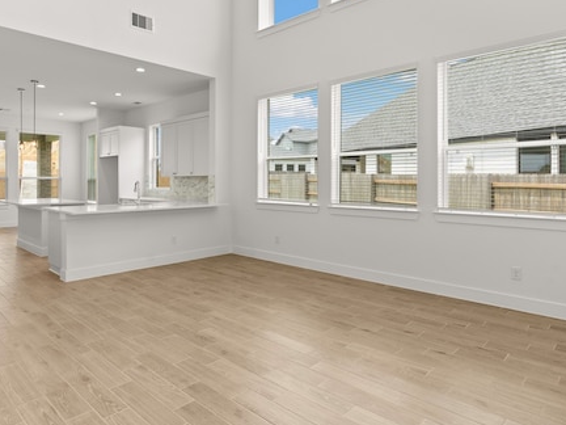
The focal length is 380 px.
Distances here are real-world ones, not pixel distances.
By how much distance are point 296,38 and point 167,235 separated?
3.35 meters

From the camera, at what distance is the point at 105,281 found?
4.38 metres

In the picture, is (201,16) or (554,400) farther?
(201,16)

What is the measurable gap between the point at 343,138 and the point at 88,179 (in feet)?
25.7

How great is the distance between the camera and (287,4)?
18.6 feet

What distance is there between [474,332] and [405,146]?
82.9 inches

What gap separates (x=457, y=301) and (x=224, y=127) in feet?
13.2

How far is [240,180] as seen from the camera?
615cm

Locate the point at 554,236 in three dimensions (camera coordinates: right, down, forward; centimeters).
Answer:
(236, 20, 372)

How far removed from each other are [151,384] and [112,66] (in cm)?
435

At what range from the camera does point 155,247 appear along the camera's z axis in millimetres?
5254

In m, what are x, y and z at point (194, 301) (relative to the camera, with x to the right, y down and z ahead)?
(-0.90, 0.88, 3.83)

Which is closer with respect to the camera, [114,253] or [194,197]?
[114,253]

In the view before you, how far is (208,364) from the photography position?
2.53m

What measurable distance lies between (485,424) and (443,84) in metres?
3.28

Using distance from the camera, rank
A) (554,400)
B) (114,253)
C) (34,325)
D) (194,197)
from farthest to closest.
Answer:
1. (194,197)
2. (114,253)
3. (34,325)
4. (554,400)

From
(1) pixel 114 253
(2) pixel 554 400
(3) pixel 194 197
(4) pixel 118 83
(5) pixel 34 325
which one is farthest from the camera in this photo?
(3) pixel 194 197

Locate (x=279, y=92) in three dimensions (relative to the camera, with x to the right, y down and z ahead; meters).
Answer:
(-0.07, -1.77, 5.56)

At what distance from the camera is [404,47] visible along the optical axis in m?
4.40

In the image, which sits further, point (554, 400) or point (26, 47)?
point (26, 47)

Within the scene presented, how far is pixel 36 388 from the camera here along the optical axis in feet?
6.81

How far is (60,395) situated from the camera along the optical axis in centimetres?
204

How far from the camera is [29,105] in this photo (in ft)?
24.4
